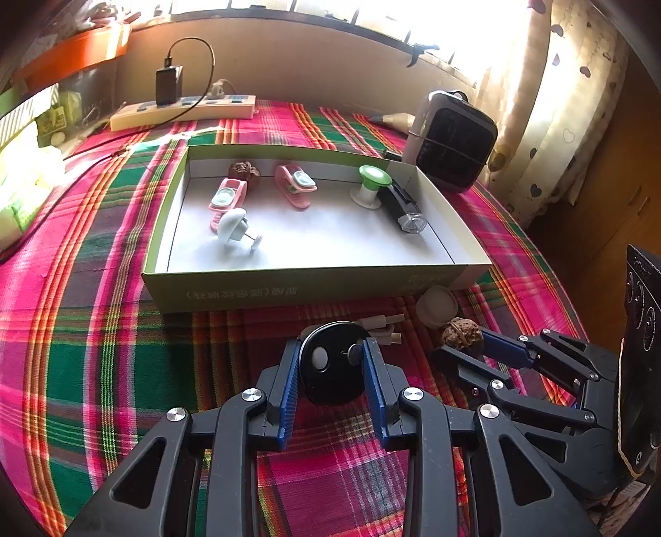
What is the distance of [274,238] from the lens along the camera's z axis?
18.0cm

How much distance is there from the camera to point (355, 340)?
4.61 inches

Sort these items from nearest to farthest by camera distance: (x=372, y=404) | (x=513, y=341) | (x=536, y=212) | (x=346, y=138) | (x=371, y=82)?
(x=372, y=404) → (x=513, y=341) → (x=346, y=138) → (x=371, y=82) → (x=536, y=212)

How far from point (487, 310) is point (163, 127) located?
47.2cm

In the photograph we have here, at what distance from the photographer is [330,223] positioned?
0.206 metres

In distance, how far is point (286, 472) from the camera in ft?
0.311

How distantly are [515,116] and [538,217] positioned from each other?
24.58 inches

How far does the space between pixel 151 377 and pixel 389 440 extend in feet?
0.386

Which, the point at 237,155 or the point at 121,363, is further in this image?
the point at 237,155

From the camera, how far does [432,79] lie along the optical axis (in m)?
0.460

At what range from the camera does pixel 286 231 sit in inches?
7.37

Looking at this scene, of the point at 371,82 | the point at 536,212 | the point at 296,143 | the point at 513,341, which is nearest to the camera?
the point at 513,341

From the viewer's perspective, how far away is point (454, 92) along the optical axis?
0.259 meters

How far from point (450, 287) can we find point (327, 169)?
15.9 centimetres

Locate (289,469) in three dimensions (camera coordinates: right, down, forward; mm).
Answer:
(-20, 90, 96)

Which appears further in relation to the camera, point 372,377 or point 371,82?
point 371,82

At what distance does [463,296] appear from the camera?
0.656ft

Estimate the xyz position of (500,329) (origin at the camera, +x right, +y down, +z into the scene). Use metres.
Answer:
(0.153, 0.044, 0.190)

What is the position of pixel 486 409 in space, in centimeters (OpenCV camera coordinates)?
(5.1, 4.2, 6.4)

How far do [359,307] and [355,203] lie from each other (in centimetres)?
11.4

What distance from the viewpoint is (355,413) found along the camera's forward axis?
0.400ft

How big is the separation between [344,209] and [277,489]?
0.214m

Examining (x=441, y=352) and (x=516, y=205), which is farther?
(x=516, y=205)
